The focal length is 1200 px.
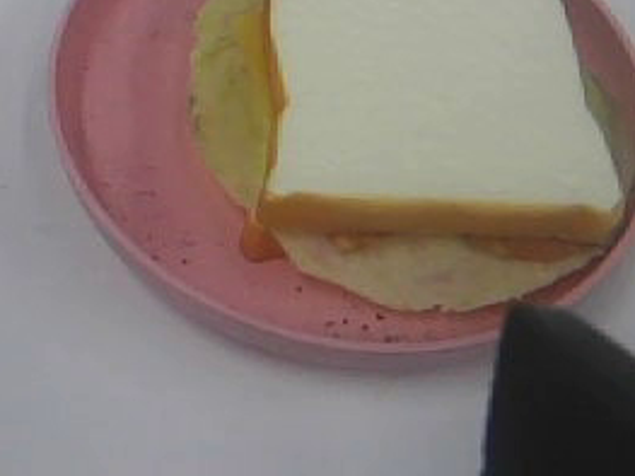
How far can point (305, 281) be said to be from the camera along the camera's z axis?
15.75 inches

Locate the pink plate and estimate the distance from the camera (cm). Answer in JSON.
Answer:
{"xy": [129, 158], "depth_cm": 42.4}

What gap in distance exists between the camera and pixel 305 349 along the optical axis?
0.375 m

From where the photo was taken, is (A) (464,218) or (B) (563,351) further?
(A) (464,218)

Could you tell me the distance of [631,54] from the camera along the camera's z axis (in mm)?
438

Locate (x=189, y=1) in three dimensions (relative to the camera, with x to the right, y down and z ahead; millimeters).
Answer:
(-49, -92, 462)

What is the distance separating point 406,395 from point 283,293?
49 millimetres

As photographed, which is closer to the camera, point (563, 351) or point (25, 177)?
point (563, 351)

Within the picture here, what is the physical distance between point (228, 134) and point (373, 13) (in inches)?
2.51

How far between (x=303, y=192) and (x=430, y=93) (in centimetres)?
5.9

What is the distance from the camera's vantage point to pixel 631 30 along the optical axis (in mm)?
489

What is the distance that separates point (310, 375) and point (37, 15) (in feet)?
0.596

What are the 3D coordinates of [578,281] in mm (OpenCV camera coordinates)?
(79, 12, 395)

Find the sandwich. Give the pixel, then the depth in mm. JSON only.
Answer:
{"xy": [426, 68], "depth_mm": 398}

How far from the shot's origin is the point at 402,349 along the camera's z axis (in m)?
0.369

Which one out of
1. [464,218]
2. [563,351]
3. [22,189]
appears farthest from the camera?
[22,189]

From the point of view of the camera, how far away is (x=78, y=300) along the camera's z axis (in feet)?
1.296

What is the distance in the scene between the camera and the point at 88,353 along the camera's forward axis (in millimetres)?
386

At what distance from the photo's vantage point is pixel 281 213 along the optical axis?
37.1cm
